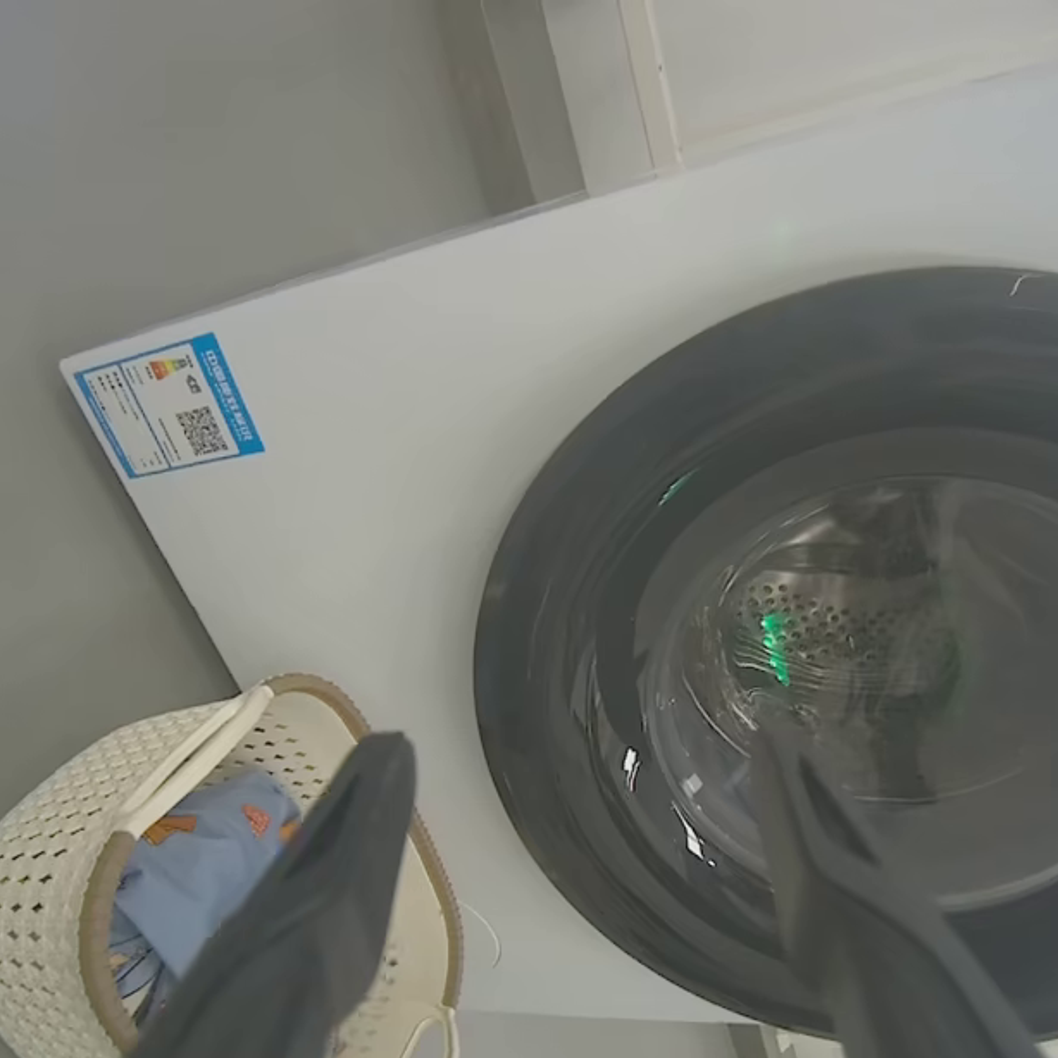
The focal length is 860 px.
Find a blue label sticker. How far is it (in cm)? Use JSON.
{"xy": [166, 402], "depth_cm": 47.5}
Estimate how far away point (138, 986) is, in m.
0.431
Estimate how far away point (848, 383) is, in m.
0.367
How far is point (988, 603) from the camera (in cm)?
47.1
